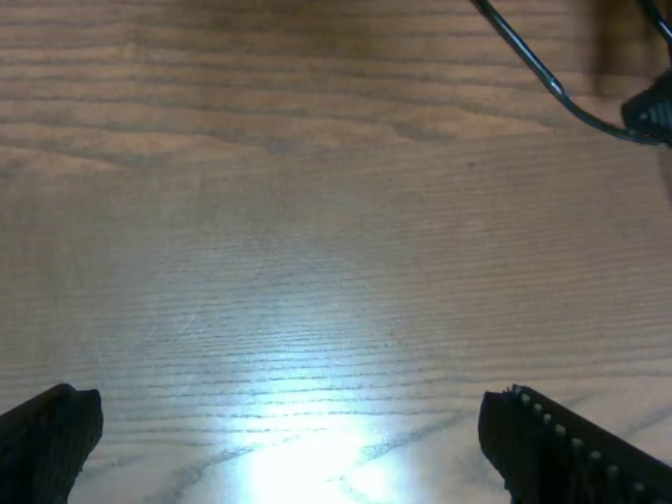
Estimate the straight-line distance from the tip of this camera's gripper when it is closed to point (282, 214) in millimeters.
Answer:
193

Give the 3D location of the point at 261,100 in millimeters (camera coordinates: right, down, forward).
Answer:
(-45, -90, 267)

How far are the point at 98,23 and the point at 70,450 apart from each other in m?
0.248

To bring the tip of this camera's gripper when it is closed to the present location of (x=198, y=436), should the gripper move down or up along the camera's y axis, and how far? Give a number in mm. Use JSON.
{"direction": "down", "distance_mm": 85}

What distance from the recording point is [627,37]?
0.301 metres

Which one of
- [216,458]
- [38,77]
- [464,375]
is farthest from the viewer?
[464,375]

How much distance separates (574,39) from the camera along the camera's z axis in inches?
11.64

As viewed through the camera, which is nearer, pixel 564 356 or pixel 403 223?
pixel 403 223

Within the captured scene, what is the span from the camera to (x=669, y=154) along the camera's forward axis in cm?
31.5

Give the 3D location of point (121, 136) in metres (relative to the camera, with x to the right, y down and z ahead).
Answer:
(-0.126, -0.068, 0.256)

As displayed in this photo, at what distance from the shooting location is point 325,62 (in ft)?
0.890

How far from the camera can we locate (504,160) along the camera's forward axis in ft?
0.975

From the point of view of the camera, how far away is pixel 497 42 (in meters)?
0.288

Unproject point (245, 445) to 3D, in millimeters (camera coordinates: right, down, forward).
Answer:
(-59, 127, 292)

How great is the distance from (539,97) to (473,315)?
14.4cm

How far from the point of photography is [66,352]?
0.265 m

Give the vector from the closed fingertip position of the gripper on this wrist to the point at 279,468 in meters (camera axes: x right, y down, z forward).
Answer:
(-0.028, 0.109, 0.203)

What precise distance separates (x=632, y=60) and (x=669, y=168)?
0.075 meters

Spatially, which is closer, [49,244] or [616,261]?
[49,244]

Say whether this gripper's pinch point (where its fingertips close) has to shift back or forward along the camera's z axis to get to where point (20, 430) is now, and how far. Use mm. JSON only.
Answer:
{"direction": "back", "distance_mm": 22}

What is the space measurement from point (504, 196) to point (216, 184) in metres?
0.182

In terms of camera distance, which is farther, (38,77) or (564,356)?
(564,356)

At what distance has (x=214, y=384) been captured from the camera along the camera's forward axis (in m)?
0.283

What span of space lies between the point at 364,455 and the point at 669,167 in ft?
0.908

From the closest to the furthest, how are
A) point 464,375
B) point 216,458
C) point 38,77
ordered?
point 38,77
point 216,458
point 464,375

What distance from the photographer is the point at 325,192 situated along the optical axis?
0.920 ft

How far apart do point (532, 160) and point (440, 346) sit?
133 millimetres
